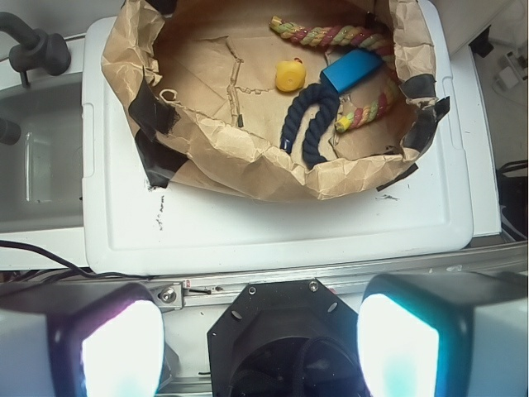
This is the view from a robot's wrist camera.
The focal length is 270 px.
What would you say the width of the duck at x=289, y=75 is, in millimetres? Roughly 31 millimetres
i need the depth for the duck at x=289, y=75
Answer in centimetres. Roughly 27.1 centimetres
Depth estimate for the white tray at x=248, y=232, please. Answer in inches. Roughly 10.8 inches
